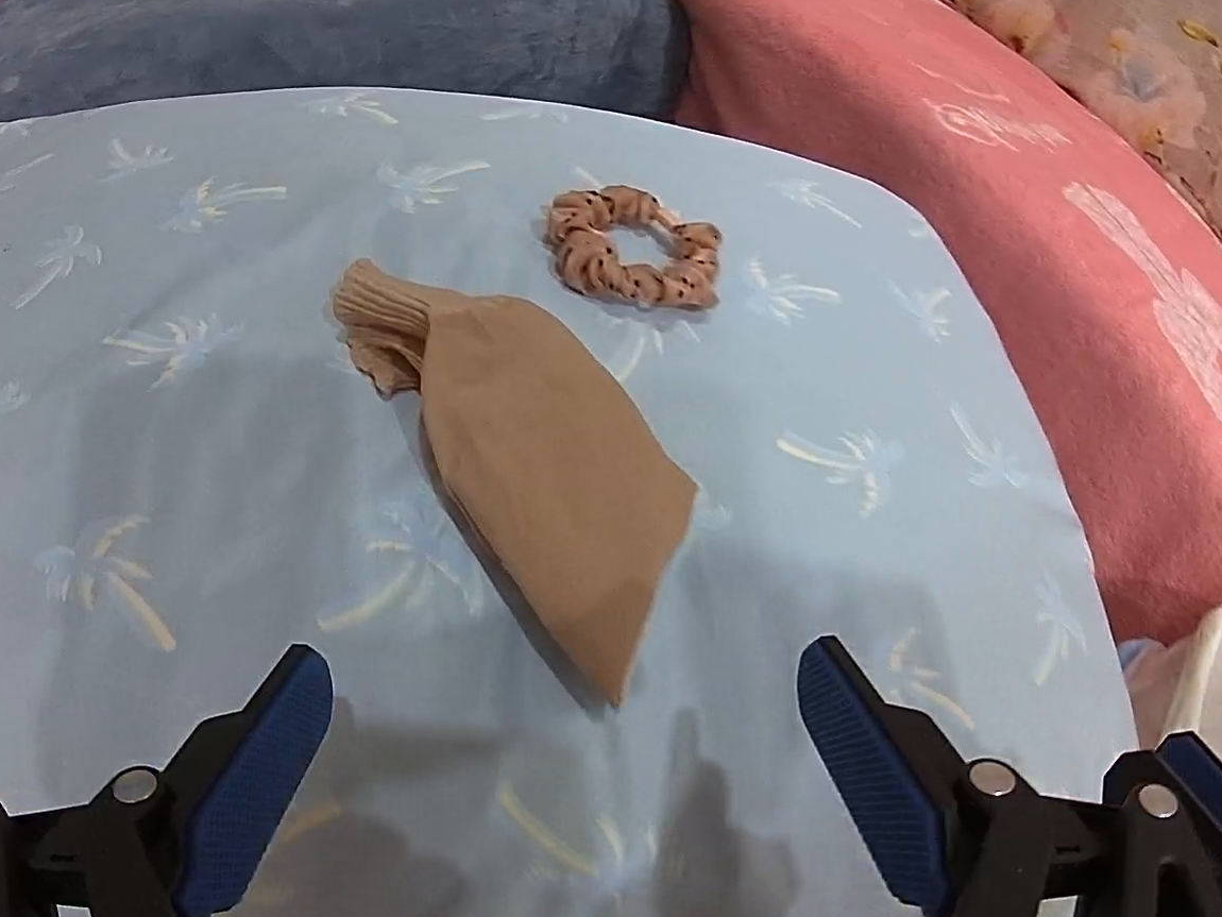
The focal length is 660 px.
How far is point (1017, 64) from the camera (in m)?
0.62
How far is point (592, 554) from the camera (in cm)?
16.5
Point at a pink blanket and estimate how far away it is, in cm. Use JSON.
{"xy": [1116, 326], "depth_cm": 30.3}
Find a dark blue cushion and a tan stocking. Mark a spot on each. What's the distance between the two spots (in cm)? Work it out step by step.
Dark blue cushion: pixel (340, 29), depth ≈ 39.8 cm
Tan stocking: pixel (553, 475), depth ≈ 17.3 cm
Gap across the image ≈ 37.8 cm
Depth gap = 39.8 - 17.3 = 22.5 cm
Distance = √(gap across the image² + depth gap²) = √(37.8² + 22.5²) = 44.0 cm
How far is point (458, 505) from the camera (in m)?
0.17
